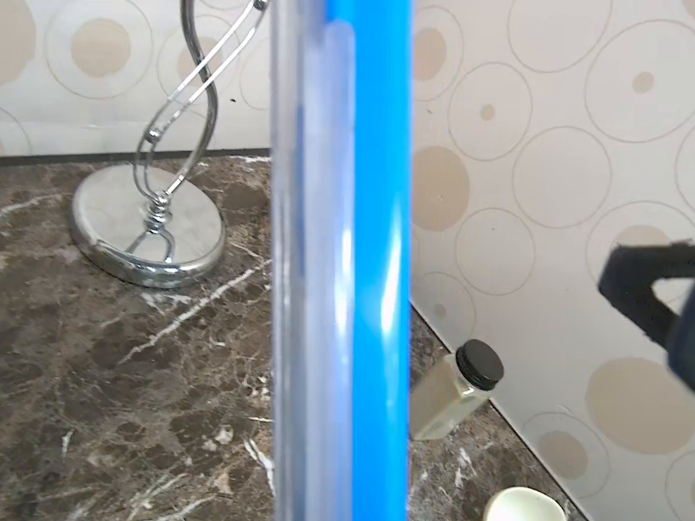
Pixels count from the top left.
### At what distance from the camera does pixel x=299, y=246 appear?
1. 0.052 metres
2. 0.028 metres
1.

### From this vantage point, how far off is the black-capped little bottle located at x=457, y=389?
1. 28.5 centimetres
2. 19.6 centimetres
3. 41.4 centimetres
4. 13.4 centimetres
3.

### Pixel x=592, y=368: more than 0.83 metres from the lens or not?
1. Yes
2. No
2.

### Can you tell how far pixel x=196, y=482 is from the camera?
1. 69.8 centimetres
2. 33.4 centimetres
2.

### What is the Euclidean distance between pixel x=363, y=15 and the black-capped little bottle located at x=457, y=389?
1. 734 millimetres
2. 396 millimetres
2.

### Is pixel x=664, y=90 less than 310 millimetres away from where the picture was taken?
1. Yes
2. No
2.

